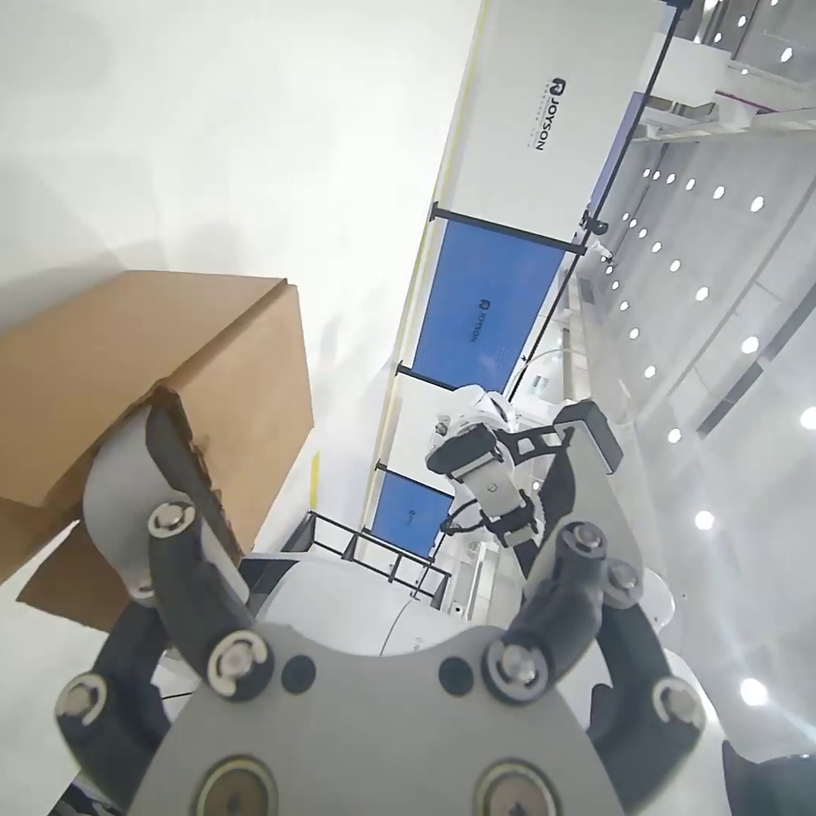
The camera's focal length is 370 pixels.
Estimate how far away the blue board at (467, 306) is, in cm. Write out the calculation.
Physical size ≈ 89.5 cm
Opposite edges: (430, 296), (532, 324)
Size in pixels = √((532 - 430)² + (324 - 296)²) = 106 px
Distance = focal length × physical size / size in pixels = 370 × 89.5 / 106 = 312.4 cm
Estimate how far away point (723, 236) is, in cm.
524.3
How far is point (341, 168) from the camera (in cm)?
30.3
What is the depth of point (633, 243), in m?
6.77
